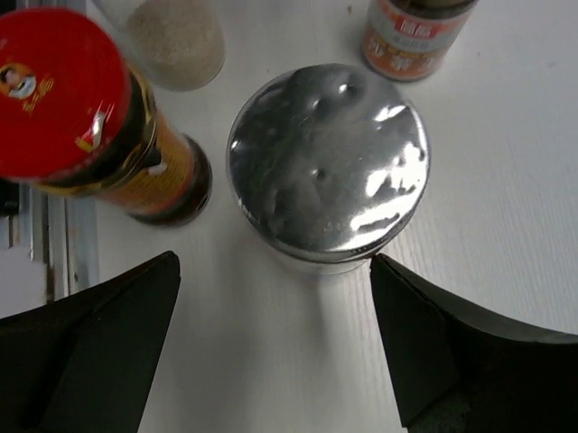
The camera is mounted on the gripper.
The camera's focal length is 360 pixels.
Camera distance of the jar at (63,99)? 4.6 in
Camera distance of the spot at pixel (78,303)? 3.5 in
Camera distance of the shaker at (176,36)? 8.6 in
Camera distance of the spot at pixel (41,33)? 4.8 in
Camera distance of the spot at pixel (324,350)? 9.1 in
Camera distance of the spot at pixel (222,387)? 9.0 in
